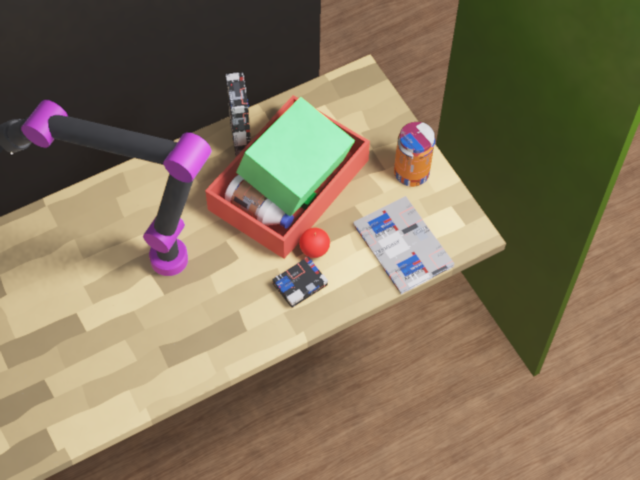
Operator: If I'm looking through this camera, how far away is the book seen at x=403, y=244 (m)? Number only.
Robot: 2.61
Operator: What's the depth to the jar seen at x=414, y=154 (m)? Number only.
Robot: 2.59
Operator: Find the depth of the box seen at x=300, y=282. (Unit: m) Number only.
Robot: 2.55
Operator: How far from the book seen at x=403, y=244 is the box seen at x=300, y=282 (m)? Number only.
Robot: 0.23
Operator: does the point at x=171, y=173 exceed 1 m in distance from the camera
(Y/N)
Robot: Y
Operator: If I'm looking through this camera, how far away is the point at x=370, y=199 (m)? Number only.
Robot: 2.68
Operator: distance from camera to the point at x=386, y=256 (m)? Number only.
Robot: 2.60
